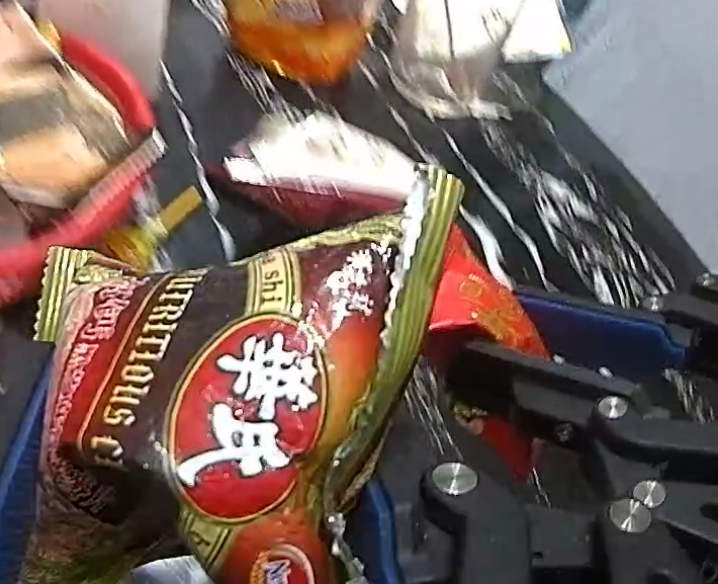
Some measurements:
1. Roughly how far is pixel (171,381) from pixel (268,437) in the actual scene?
1.6 cm.
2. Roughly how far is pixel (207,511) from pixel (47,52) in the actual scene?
21.2 cm.
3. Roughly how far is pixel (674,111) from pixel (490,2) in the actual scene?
39.9 cm.
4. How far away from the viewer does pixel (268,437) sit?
7.7 cm.
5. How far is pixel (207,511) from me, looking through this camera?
7.6 cm.
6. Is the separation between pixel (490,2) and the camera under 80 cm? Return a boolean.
True
